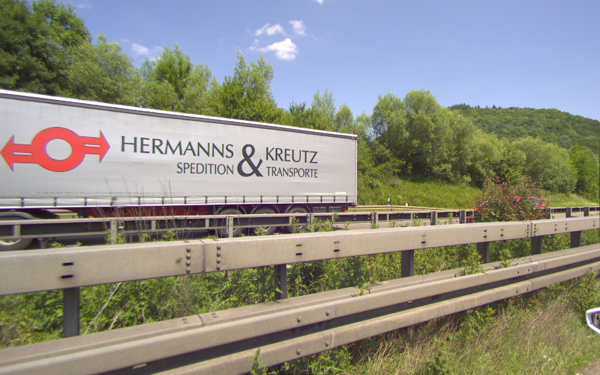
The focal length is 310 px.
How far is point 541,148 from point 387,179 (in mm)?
32515

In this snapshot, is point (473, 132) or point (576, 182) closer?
point (473, 132)

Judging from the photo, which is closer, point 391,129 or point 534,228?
point 534,228

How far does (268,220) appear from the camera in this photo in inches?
187

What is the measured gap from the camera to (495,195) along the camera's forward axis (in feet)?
19.4

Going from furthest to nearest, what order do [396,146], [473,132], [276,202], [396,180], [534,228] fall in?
[473,132]
[396,146]
[396,180]
[276,202]
[534,228]

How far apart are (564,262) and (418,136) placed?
35197 millimetres

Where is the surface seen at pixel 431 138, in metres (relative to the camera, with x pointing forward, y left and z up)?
(36.10, -15.19, 5.82)

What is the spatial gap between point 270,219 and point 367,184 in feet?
32.3

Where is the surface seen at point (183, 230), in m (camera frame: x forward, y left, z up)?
(3.52, 1.36, -0.45)

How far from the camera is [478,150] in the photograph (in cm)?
4207

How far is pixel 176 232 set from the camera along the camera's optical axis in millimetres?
3524

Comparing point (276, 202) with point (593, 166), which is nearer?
point (276, 202)

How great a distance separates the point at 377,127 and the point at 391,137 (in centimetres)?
207

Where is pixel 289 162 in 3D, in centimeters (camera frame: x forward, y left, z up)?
(1197, 49, 104)

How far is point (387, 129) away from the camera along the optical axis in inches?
1493

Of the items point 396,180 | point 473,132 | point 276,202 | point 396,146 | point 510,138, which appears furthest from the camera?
point 510,138

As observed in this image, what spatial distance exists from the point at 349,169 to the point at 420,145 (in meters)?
25.4

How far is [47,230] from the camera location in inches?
133

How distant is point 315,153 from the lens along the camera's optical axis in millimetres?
12495

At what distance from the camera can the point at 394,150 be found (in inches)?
1439

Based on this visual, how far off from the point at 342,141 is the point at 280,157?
309 centimetres

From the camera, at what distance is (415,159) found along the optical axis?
4017 centimetres
